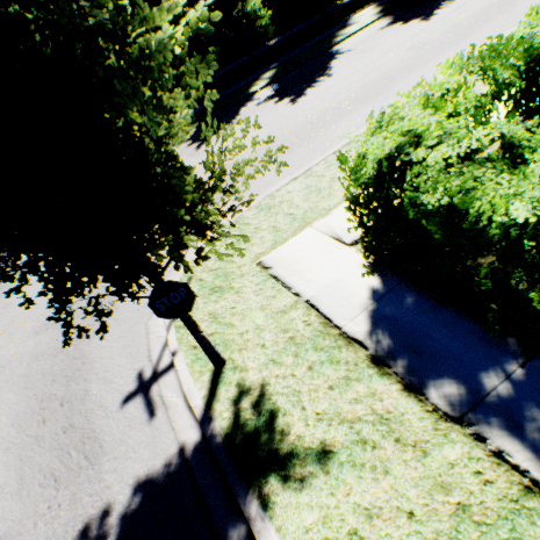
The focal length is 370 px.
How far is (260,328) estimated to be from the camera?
5.34m

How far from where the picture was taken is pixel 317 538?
3056 millimetres

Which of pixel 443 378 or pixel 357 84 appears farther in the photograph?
pixel 357 84

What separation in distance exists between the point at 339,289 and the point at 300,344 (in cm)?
105

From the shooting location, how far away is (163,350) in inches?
234

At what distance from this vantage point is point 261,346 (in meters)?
5.05

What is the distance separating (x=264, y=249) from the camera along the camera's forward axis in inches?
271

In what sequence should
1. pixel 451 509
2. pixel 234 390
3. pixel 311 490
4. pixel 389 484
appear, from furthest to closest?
pixel 234 390 → pixel 311 490 → pixel 389 484 → pixel 451 509

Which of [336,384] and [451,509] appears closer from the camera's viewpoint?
[451,509]

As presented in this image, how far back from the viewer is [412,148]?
4.39 meters

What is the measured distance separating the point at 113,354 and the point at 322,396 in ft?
13.0

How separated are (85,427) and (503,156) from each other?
6.22 metres

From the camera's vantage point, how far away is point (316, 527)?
3121 millimetres

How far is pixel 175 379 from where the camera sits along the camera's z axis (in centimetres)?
536

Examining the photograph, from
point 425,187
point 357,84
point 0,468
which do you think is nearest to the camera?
point 425,187

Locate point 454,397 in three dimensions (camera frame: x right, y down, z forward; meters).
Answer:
(1.83, 1.27, 3.54)

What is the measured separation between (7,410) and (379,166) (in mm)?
7059

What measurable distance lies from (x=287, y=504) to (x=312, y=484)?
0.99 ft

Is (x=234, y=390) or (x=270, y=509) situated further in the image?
(x=234, y=390)

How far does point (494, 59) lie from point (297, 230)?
12.2 feet

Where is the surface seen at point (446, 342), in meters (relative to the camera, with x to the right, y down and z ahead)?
(1.97, 0.81, 4.04)

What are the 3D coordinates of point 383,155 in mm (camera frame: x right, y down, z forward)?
(1219, -1206, 4038)

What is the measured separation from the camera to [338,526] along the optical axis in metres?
3.06
